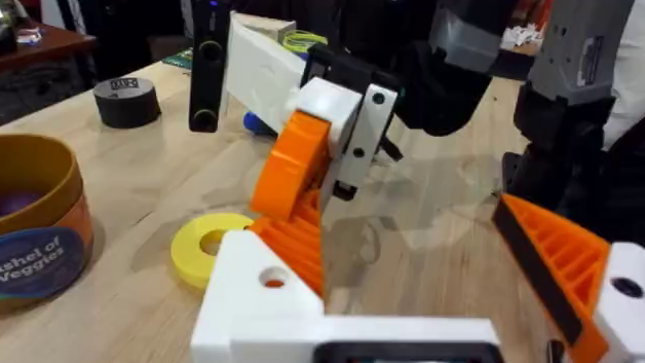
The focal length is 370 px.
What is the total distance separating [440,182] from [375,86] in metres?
0.310

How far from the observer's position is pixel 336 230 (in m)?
0.416

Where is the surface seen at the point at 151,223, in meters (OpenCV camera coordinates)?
(-0.186, 0.046, 0.407)

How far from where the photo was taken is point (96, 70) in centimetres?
245.0

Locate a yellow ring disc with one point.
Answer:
(205, 244)

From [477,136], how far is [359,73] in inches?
17.95

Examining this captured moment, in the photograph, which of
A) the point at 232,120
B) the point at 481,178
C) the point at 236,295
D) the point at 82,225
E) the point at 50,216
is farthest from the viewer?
the point at 232,120

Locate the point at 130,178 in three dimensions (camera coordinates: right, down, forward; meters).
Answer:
(-0.241, -0.004, 0.470)

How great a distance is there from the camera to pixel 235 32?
29.5cm

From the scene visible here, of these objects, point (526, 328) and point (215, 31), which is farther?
point (526, 328)

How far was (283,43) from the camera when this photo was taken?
0.879m

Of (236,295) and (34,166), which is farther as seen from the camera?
(34,166)

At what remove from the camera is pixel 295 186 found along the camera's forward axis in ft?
0.537

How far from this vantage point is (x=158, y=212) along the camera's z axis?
1.383ft

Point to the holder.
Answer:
(39,239)

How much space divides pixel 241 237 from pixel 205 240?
243 millimetres

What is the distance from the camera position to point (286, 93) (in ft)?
0.910

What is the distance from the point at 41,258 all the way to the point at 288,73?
0.796 ft

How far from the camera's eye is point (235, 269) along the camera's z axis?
0.133 m
